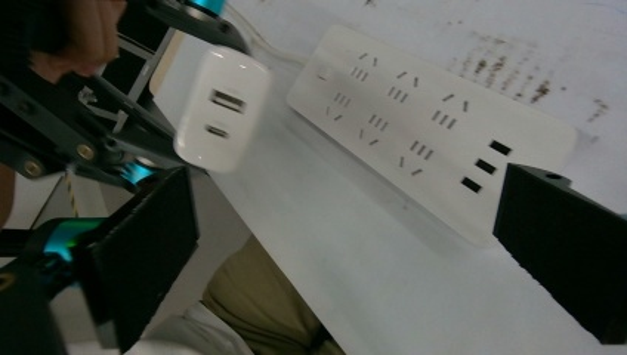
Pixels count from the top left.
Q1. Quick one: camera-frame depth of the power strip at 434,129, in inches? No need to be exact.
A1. 9

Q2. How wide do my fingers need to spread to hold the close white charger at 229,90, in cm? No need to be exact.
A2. 3

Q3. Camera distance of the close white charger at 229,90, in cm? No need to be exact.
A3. 12

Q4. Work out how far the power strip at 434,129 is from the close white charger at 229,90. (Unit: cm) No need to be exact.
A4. 15

